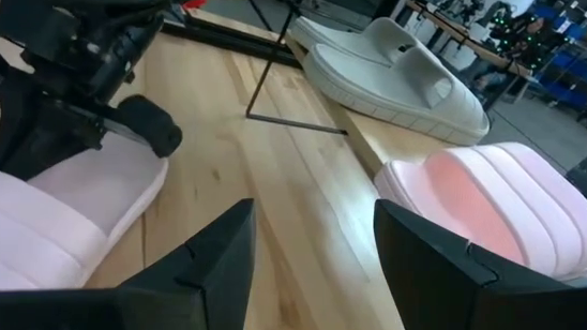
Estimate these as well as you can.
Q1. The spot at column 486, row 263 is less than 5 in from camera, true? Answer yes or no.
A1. yes

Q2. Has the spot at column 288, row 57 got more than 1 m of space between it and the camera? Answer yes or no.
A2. no

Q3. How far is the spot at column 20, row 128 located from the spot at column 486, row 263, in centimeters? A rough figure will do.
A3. 30 cm or so.

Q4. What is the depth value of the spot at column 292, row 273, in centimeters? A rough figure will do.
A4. That's 35 cm.

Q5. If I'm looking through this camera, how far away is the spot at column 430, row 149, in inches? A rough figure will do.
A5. It's about 13 in away.

